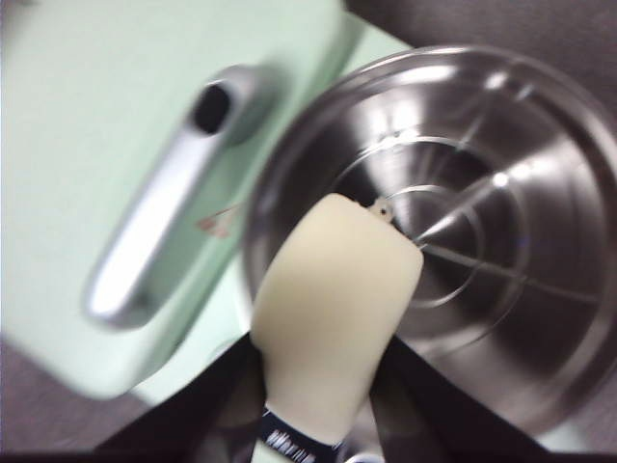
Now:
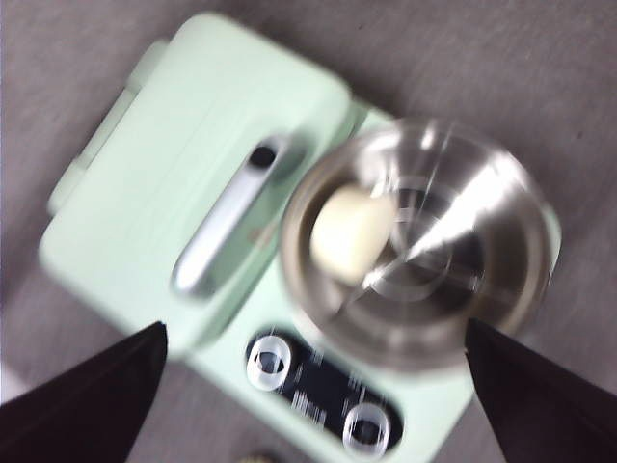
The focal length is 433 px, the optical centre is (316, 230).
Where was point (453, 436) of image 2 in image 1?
hidden
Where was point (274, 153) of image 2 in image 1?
[231, 99]
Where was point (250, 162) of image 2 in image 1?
[192, 115]
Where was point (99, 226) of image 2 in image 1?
out of view
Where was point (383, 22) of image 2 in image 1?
out of view
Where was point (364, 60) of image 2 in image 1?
out of view
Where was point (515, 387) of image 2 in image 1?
on the gripper
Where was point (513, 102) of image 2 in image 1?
[557, 12]
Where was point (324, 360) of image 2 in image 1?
hidden
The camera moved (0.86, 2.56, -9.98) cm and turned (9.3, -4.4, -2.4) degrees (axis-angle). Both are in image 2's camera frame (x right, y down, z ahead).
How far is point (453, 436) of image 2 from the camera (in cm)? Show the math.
In image 1: hidden, so can't triangulate
Depth ≈ 36.1 cm
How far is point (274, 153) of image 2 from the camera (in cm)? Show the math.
In image 1: (231, 99)
Lens distortion: small
With the camera's turn undone = (231, 99) rotated by (-9.3, 4.4, 2.4) degrees = (271, 171)
Disparity in y = 171 - 153 = 18 px
Pixels from centre = 171 - 230 = -59 px
Depth = (focal length · move down - pixels from centre · move ahead) / disparity = (433 · 2.56 - (-59) · (-9.98)) / 18 = (1108.48 - 588.82) / 18 = 519.66 / 18 = 28.9 cm
